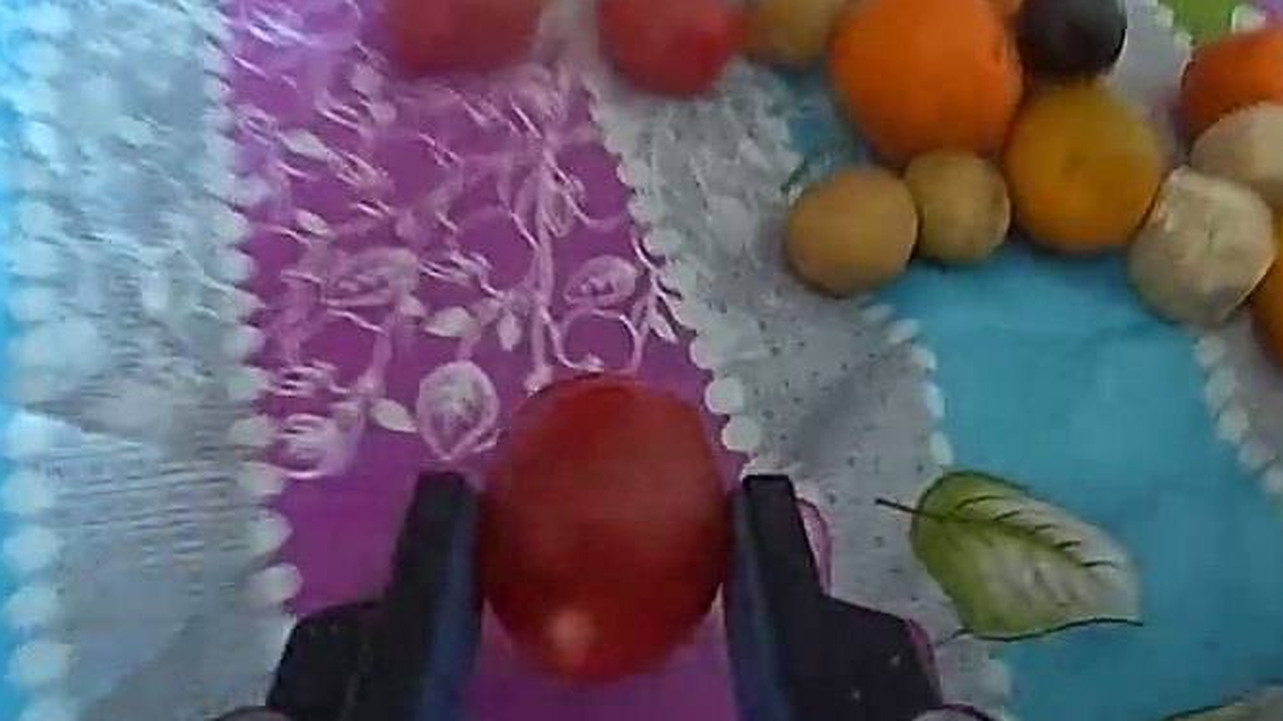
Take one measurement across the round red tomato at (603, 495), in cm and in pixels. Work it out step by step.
True size ~ 3.2 cm
Edge pixels: (603, 373), (603, 683)
Size in pixels = 683 - 373 = 310 px
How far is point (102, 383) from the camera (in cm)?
17.4
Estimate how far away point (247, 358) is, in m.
0.184
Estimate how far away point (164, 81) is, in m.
0.217
